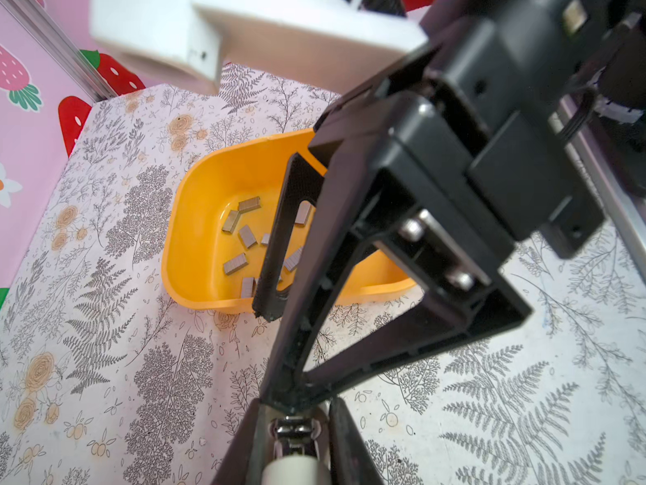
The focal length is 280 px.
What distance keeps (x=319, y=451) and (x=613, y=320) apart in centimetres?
26.2

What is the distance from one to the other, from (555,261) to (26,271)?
63.6cm

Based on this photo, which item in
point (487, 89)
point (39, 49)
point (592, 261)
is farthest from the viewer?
point (39, 49)

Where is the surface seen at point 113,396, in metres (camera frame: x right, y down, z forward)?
(-0.218, 0.150, 0.262)

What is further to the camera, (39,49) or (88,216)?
(39,49)

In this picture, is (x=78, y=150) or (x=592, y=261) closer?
(x=592, y=261)

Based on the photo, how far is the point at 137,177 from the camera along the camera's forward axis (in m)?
0.399

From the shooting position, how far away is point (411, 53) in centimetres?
7.4

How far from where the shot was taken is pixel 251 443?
68 mm

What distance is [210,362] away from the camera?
26.1 cm

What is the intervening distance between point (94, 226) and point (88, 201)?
5.4cm

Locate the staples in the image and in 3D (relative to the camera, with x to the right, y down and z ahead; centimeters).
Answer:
[247, 237], at (-8.8, -0.5, 30.6)

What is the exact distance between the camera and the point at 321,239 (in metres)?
0.070

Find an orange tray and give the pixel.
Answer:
[189, 217]

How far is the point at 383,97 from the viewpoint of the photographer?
0.077 m

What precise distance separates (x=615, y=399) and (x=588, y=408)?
0.060 feet

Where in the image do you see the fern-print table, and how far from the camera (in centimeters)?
[130, 380], 26.7 centimeters

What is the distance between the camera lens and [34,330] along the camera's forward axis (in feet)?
1.034

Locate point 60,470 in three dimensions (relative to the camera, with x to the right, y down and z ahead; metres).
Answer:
(-0.258, 0.209, 0.239)

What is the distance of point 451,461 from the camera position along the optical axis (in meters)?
0.202
